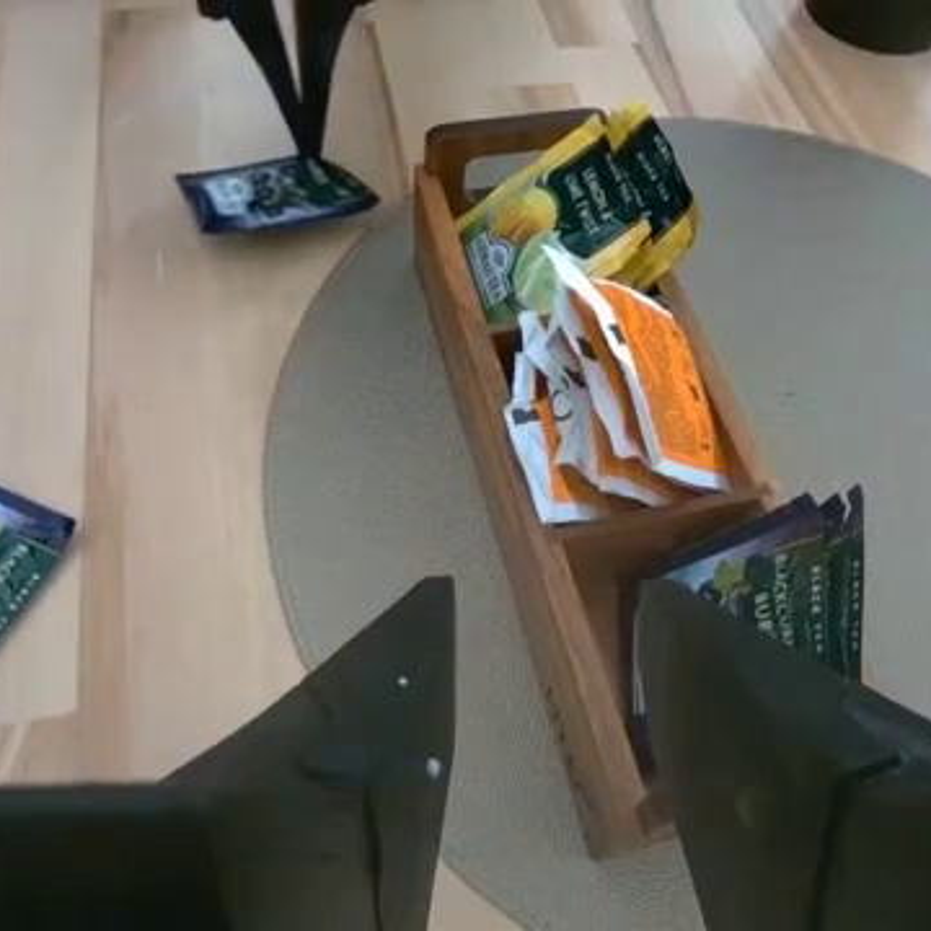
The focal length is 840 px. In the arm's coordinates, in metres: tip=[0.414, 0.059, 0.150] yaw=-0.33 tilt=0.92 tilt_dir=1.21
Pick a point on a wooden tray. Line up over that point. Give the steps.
Wooden tray: pixel (570, 565)
Spot straight below the gripper: (492, 825)
Offset right in the picture ~ 0.022 m
Offset up in the picture ~ 0.068 m
Picture right, in the arm's axes = (cos(yaw), sin(yaw)) = (cos(-0.33), sin(-0.33)) = (0.946, -0.324)
Picture up, in the arm's axes = (-sin(yaw), cos(yaw)) = (0.324, 0.946)
Move = offset right * picture right + offset up * picture up = 0.022 * (0.946, -0.324) + 0.068 * (0.324, 0.946) = (0.043, 0.057) m
Goal = tip + move = (0.414, 0.059) + (0.043, 0.057) = (0.457, 0.116) m
Length of the move = sqrt(0.043**2 + 0.057**2) = 0.071 m
Already lined up (within 0.02 m)? 0.071 >= 0.02, so no
